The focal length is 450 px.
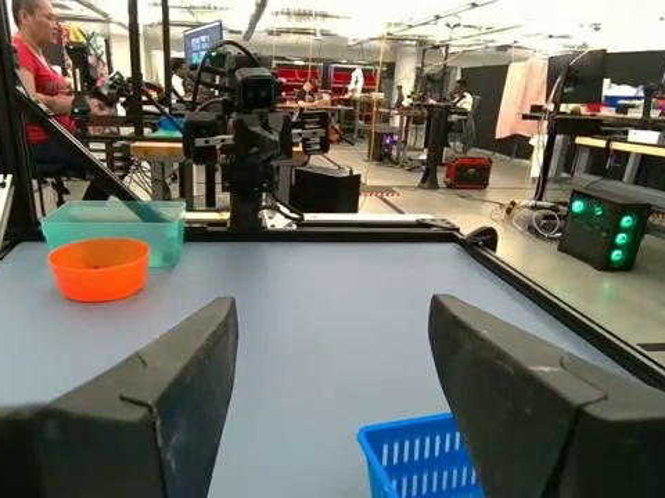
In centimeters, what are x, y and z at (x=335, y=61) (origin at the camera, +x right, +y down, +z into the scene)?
(2.4, -175.6, 420.0)

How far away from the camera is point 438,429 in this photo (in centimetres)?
28.2

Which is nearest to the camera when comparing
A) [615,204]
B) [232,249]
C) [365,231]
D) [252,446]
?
[252,446]

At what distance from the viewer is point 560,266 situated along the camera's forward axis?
9.714 ft

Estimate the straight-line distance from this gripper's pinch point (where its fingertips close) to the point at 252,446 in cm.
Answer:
24.4

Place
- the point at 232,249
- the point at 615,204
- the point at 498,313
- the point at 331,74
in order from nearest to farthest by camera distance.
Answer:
the point at 498,313 < the point at 232,249 < the point at 615,204 < the point at 331,74

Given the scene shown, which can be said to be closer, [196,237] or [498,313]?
[498,313]

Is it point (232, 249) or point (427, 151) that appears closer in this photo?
point (232, 249)

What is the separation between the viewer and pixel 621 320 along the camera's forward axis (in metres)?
2.31

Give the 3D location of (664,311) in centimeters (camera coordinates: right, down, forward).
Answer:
(167.5, 32.0, 243.9)

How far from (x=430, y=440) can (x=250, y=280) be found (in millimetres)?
355

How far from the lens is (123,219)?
0.68m

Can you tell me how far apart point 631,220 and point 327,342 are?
3.05m

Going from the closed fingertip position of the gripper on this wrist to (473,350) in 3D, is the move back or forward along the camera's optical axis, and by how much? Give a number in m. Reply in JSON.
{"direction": "back", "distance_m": 0.022}

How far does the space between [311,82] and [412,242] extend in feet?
11.96

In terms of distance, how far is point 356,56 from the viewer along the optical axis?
4.22 metres

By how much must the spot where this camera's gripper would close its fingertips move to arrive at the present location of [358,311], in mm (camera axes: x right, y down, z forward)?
(29, 55, 415)

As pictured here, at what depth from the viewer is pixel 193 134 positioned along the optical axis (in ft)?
1.74

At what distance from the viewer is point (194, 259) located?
637 mm

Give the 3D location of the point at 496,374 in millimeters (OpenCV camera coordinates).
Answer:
(28, 22, 81)

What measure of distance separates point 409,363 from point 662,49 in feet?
13.59

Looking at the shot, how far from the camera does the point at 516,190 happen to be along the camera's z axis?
4.27 metres

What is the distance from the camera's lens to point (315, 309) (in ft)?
1.71

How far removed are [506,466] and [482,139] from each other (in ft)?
15.61

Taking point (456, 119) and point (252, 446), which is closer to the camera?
point (252, 446)

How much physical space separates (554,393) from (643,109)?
3782 mm

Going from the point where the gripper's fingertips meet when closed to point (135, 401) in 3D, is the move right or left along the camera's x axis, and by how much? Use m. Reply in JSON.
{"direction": "left", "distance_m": 0.026}
